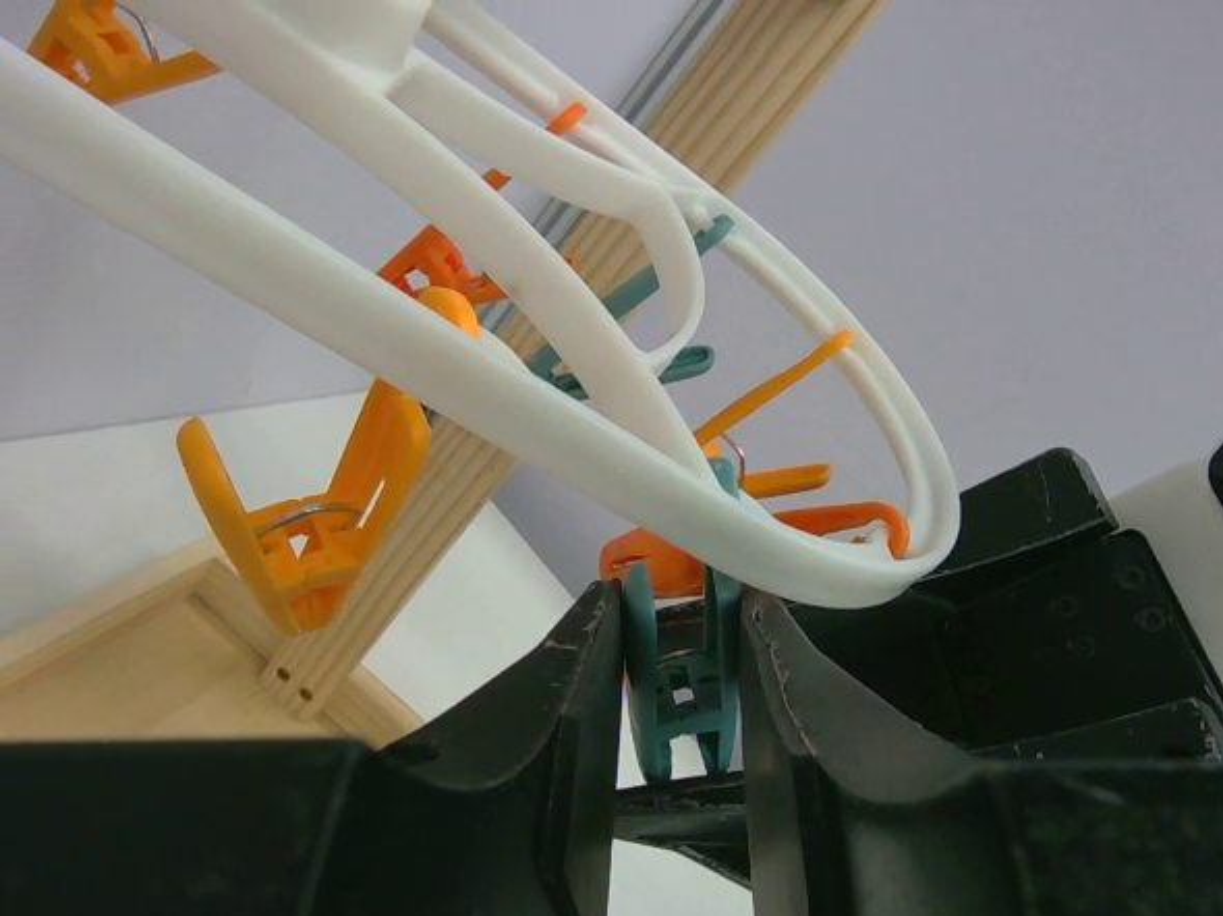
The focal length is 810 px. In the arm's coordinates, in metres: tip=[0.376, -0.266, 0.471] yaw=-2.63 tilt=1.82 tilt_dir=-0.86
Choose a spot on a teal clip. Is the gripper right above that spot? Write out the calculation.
Teal clip: pixel (678, 653)
Where the gripper would land: (679, 602)
Error right in the image ≈ 0.003 m
Error up in the image ≈ -0.009 m
Image right, in the arm's axes = (cos(yaw), sin(yaw)) = (cos(-2.63), sin(-2.63)) = (-0.872, -0.490)
Image up, in the arm's axes = (-sin(yaw), cos(yaw)) = (0.490, -0.872)
Move = error right × image right + error up × image up = 0.003 × (-0.872, -0.490) + (-0.009) × (0.490, -0.872) = (-0.007, 0.006) m
Goal = tip + move = (0.376, -0.266) + (-0.007, 0.006) = (0.369, -0.260) m
Length of the move = √((-0.007)² + 0.006²) = 0.009 m
Lined up (within 0.02 m)? 0.009 < 0.02, so yes
